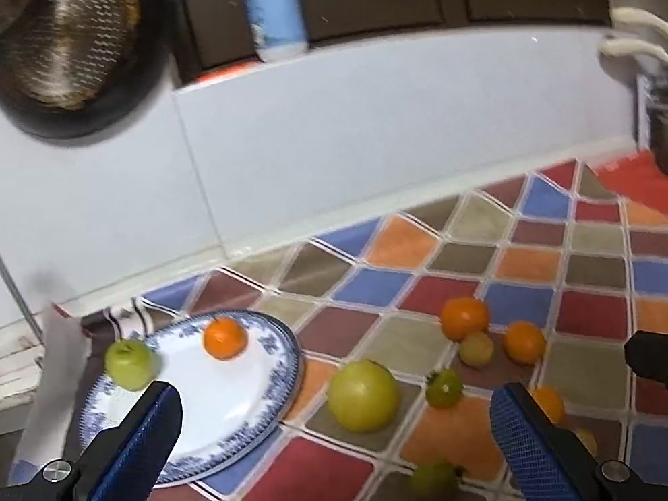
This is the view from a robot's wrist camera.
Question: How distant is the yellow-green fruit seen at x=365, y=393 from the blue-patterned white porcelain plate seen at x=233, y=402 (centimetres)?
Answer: Approximately 12.5cm.

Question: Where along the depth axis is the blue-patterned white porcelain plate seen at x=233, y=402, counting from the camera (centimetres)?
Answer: Approximately 32.5cm.

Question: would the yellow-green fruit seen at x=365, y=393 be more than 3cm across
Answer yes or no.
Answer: Yes.

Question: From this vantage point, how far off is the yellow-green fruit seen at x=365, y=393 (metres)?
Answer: Approximately 0.261m.

